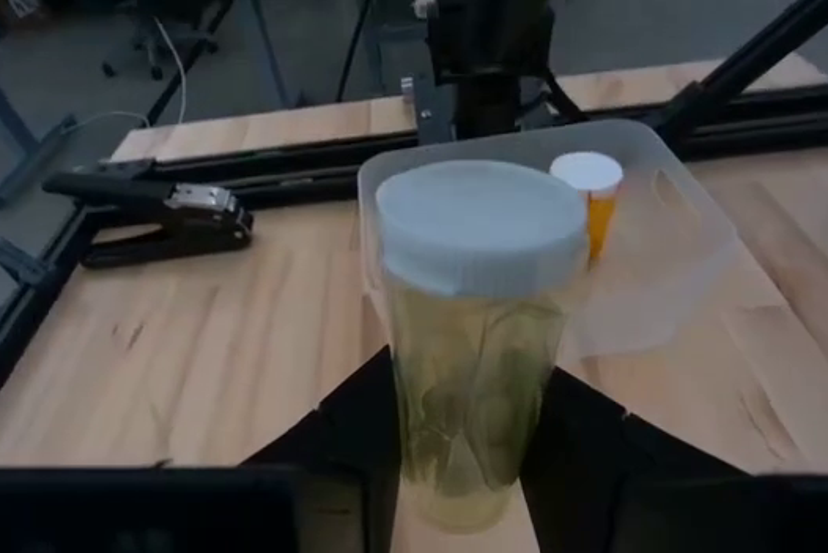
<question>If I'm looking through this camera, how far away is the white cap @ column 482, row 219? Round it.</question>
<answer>about 0.06 metres</answer>
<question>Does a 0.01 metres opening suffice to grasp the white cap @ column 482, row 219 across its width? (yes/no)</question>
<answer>no</answer>
